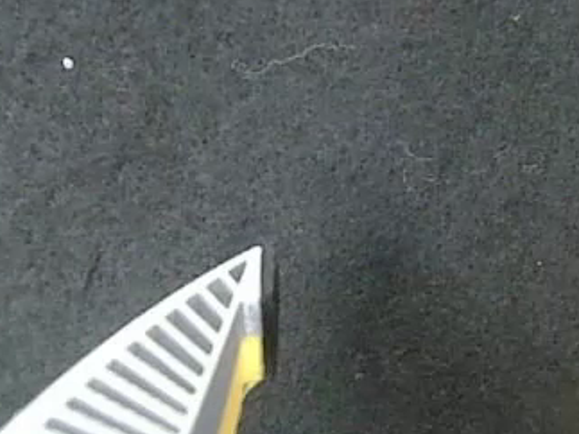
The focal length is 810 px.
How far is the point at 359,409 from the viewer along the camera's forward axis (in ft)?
0.511

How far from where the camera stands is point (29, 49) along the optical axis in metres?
0.156

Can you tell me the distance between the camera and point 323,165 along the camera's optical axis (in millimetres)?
157

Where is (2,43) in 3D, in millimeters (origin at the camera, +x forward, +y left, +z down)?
(156, 55, -33)

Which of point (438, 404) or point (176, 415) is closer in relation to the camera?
point (176, 415)

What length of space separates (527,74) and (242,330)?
0.081 m

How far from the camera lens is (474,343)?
0.514 feet

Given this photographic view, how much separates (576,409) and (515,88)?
62 mm

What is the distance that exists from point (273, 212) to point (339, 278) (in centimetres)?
1.8

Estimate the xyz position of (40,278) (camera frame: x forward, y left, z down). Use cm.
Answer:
(15.5, 4.6, 1.1)

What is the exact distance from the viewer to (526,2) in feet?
0.519

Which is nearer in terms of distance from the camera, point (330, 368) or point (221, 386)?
point (221, 386)

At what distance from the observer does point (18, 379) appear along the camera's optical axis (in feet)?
0.508

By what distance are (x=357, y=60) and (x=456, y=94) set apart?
0.067ft

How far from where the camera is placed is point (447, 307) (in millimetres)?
157

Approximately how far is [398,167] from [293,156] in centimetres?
2.1

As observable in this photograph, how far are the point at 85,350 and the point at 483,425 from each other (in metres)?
0.076

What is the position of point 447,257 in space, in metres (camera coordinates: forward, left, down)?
(0.157, -0.030, 0.008)

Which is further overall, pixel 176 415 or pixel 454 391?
pixel 454 391

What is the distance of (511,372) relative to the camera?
0.514 ft

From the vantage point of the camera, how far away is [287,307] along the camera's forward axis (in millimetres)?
156
